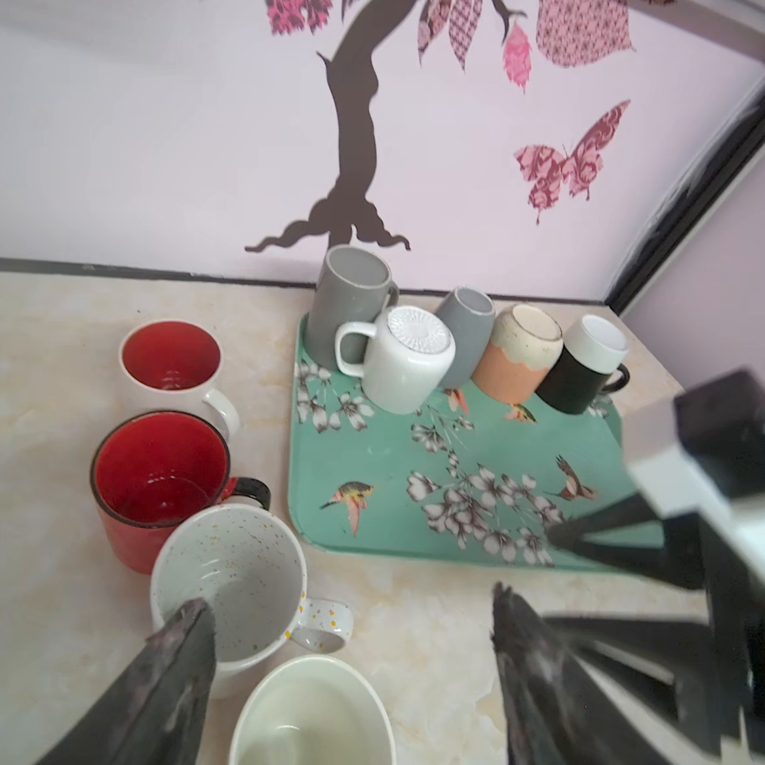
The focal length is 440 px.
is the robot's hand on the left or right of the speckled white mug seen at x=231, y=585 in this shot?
Right.
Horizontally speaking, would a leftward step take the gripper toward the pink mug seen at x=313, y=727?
Yes.
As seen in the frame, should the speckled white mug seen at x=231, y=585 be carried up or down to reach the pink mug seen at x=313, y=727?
Down.
